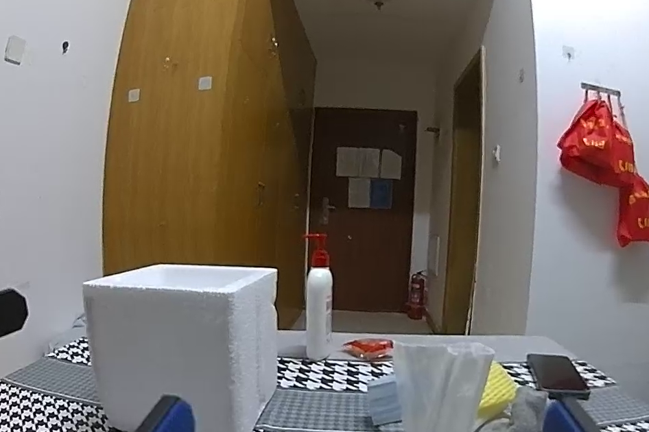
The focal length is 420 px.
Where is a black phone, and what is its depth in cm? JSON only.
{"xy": [556, 375], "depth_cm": 58.4}
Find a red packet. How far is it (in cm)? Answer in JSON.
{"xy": [371, 348], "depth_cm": 67.5}
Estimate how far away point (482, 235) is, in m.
2.287
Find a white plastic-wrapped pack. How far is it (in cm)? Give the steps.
Position in the image: (443, 399)
Opposite edges: (396, 391), (479, 403)
Span in the image = sqrt((479 - 396)**2 + (403 - 391)**2) = 84 px
True span ~ 8.1 cm
Depth = focal length * true span / span in the image = 420 * 8.1 / 84 = 40.5 cm
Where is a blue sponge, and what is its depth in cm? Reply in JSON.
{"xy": [385, 402], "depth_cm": 44.7}
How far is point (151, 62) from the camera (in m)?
1.529
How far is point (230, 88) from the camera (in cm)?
161.0
